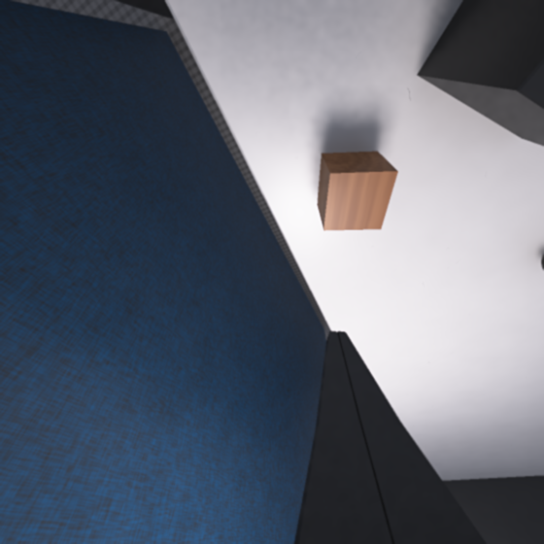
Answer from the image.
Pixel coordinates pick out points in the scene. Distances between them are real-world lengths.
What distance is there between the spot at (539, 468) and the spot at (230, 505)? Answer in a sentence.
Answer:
Between the spot at (539, 468) and the spot at (230, 505), the distance is 119.6 cm.
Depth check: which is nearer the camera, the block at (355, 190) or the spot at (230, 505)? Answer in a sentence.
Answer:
Comparing the block at (355, 190) with the spot at (230, 505), the nearer to the camera is the block at (355, 190).
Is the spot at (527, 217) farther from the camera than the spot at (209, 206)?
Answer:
No
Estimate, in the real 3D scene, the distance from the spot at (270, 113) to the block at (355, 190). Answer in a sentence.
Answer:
The direct distance between the spot at (270, 113) and the block at (355, 190) works out to 8.4 cm.
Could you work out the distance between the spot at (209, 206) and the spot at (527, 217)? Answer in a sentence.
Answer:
As the crow flies, the spot at (209, 206) to the spot at (527, 217) is 64.9 cm.
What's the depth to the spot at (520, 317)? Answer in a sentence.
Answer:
The camera depth at the spot at (520, 317) is 32.9 cm.
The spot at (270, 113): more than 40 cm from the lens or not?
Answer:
No
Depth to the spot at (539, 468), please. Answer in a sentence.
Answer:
In this image, the depth of the spot at (539, 468) is roughly 90.1 cm.
